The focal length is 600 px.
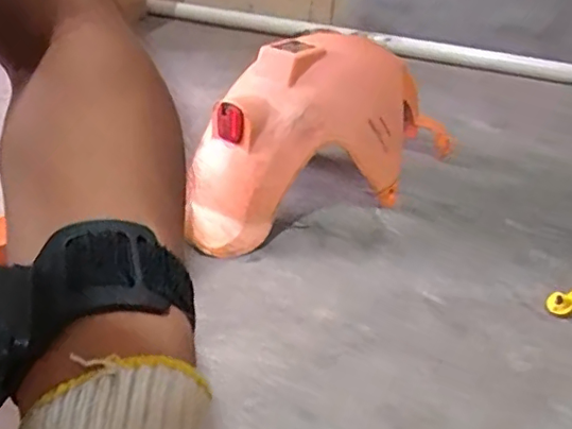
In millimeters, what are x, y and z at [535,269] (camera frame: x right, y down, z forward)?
(269, 59, 655)

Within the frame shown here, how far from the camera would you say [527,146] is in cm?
95.3

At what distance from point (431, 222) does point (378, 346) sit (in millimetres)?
235

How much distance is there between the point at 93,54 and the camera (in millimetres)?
253

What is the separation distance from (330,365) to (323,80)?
295mm

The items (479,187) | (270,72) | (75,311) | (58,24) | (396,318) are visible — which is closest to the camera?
(75,311)

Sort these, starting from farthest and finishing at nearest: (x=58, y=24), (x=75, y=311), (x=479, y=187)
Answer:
(x=479, y=187) → (x=58, y=24) → (x=75, y=311)

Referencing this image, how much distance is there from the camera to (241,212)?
66.1 cm

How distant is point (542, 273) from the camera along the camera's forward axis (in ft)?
2.115

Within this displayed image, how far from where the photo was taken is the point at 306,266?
64.7cm

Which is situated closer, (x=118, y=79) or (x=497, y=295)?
(x=118, y=79)

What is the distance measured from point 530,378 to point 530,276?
153 millimetres

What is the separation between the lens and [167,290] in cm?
18.3

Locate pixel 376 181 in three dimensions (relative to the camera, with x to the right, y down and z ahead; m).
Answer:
(0.107, -0.040, 0.717)

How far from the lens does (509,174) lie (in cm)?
87.3

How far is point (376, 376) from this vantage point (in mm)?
514

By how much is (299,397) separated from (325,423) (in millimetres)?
31

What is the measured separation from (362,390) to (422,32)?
0.887 m

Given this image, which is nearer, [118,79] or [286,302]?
[118,79]

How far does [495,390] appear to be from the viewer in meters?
0.505

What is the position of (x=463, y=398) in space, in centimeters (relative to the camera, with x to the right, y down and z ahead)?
(14.5, 15.1, 49.6)

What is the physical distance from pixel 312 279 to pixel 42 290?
45.7 centimetres

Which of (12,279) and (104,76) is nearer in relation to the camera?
(12,279)
